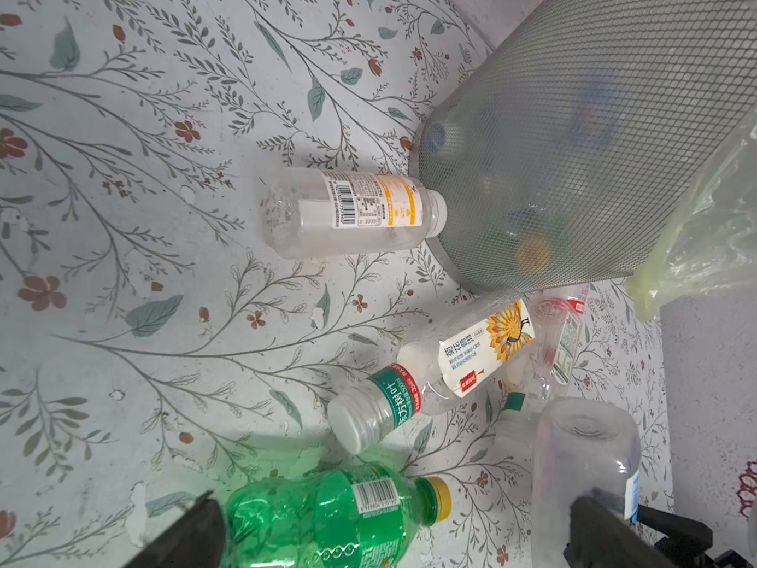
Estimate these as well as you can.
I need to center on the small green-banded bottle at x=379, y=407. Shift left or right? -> left
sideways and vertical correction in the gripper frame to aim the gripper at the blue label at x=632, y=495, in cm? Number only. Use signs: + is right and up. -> (14.7, -11.3)
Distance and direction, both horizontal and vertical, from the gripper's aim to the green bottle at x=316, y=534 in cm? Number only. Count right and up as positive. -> (-4.6, -10.9)
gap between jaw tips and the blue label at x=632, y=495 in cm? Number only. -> 20.7
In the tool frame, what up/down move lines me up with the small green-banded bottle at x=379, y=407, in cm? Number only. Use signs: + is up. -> -8.1
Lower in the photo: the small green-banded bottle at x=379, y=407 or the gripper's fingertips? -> the gripper's fingertips
